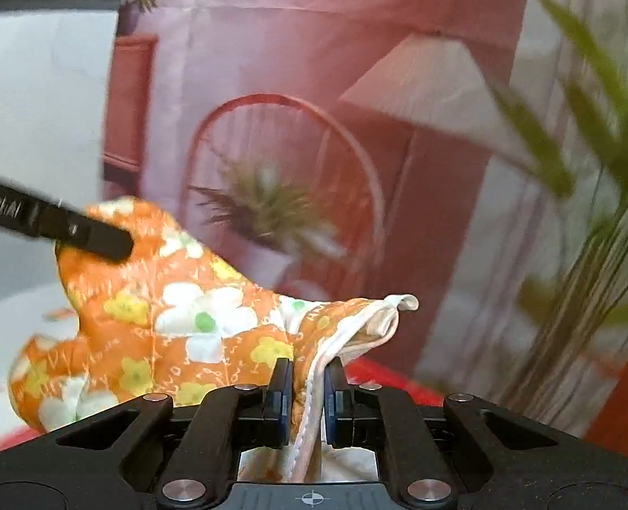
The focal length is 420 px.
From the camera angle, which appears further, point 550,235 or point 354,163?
point 354,163

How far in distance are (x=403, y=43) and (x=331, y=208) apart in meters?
0.267

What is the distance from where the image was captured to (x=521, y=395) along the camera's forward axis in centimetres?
53.1

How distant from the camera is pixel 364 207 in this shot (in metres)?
0.602

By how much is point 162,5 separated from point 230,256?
1.813 feet

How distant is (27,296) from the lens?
529mm

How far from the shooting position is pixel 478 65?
0.460m

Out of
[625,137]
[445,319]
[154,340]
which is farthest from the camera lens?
[445,319]

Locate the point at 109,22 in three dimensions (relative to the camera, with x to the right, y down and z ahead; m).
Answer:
(-0.575, -0.664, 0.948)

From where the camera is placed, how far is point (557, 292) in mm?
476

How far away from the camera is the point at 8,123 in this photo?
0.930m

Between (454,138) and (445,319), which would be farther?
(445,319)

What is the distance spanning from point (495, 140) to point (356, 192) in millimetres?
214

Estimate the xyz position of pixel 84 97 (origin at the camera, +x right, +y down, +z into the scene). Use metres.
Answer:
(-0.654, -0.458, 1.007)

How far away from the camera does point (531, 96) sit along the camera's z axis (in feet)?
1.430

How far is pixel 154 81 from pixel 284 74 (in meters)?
0.338

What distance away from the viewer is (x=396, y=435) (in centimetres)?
7.1

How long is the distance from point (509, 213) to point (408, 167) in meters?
0.149

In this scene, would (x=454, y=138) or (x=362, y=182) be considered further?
(x=362, y=182)

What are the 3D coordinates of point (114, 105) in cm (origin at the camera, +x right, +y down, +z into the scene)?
(-47.3, -36.1, 87.1)

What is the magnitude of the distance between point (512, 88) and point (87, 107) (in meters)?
1.084

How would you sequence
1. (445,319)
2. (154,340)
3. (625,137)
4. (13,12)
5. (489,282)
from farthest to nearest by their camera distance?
(13,12) > (445,319) > (489,282) > (625,137) > (154,340)

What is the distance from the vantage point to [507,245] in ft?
1.652
